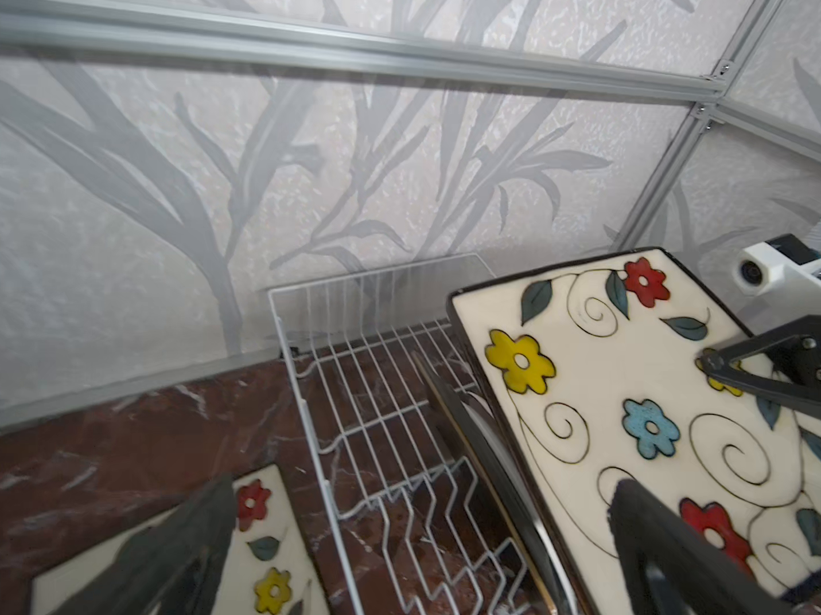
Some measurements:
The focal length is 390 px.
After going 17 cm forward, am I still short of the rack at pixel (413, 518)? -> Yes.
Fingertips: closer than 10 cm to the square cream flowered plate at pixel (586, 337)? -> No.
How far above or below the gripper's pointing line does the rack at pixel (413, 518) sit in the in-hand camera? -> Down by 33.4 cm.
How far must I translate sideways so my jaws align with the rack at pixel (413, 518)? -> Left by 0.6 cm.
